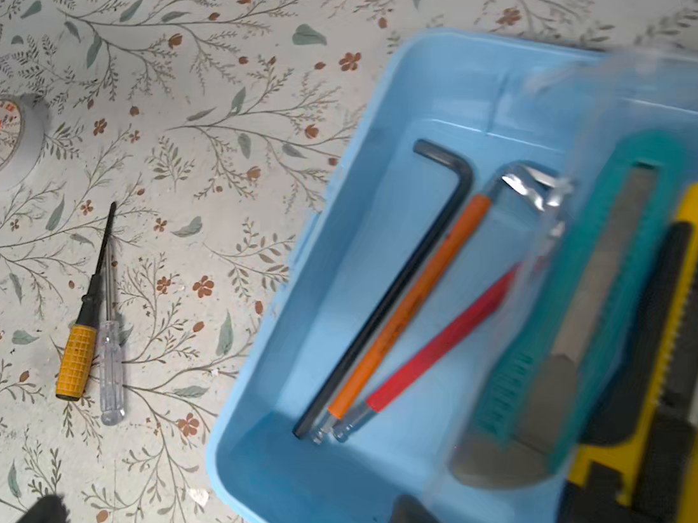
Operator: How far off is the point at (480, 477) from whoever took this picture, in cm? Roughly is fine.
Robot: Relative to the camera, the point at (480, 477) sits at a depth of 19 cm.
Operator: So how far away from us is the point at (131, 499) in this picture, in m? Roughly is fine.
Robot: Relative to the camera, the point at (131, 499) sits at a depth of 0.27 m.
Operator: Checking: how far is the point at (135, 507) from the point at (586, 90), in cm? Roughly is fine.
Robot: The segment joining the point at (135, 507) and the point at (586, 90) has a length of 36 cm.
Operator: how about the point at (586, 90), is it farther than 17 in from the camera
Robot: no
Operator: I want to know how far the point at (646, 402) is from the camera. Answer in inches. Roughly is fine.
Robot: The estimated depth of the point at (646, 402) from the camera is 7 in.
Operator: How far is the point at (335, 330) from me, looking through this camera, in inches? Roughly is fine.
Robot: The point at (335, 330) is at a depth of 12 in.
